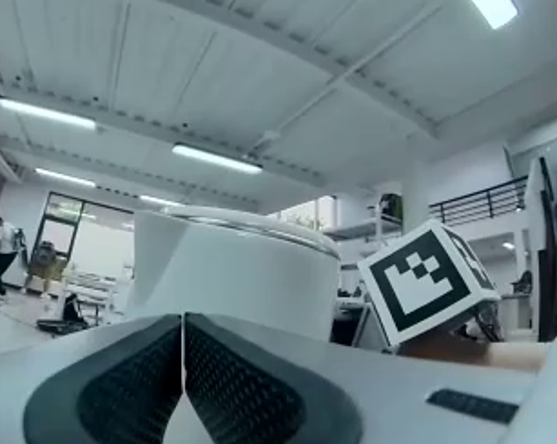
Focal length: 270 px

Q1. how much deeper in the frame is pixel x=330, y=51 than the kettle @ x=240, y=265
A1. around 1.99 m

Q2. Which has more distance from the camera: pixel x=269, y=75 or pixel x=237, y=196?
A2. pixel x=237, y=196

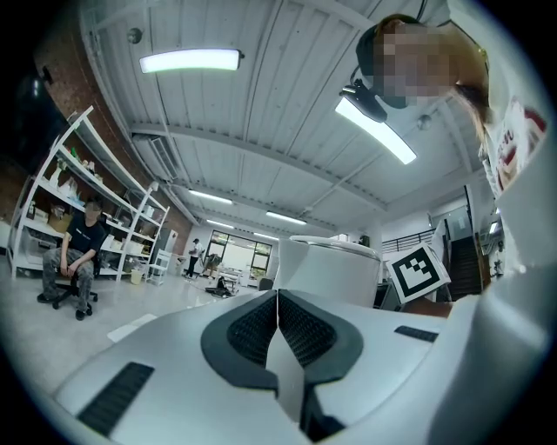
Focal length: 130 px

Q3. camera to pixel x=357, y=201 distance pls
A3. around 2.92 m

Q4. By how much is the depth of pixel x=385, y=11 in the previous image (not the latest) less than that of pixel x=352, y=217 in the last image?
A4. 1.97 m

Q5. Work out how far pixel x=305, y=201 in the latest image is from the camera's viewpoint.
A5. around 3.40 m

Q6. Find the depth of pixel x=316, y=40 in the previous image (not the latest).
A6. around 2.01 m

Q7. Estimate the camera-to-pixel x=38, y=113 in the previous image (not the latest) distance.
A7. around 2.06 m

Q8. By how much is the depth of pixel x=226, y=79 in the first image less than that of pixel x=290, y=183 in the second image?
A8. 0.46 m

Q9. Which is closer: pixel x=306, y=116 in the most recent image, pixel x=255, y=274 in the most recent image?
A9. pixel x=306, y=116 in the most recent image

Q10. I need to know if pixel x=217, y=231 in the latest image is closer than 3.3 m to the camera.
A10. nope

